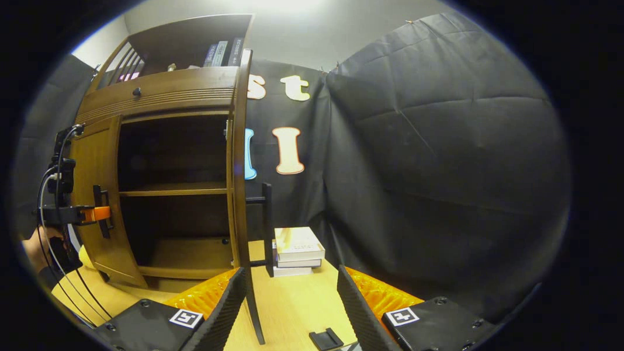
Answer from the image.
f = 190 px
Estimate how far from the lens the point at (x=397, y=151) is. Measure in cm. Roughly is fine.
Approximately 70cm
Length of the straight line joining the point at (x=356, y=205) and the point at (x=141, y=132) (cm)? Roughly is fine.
Approximately 100cm
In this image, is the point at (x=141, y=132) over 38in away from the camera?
No
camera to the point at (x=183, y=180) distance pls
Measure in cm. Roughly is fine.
Approximately 61cm
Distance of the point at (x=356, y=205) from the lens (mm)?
Approximately 921mm
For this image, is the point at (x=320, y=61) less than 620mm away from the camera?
No
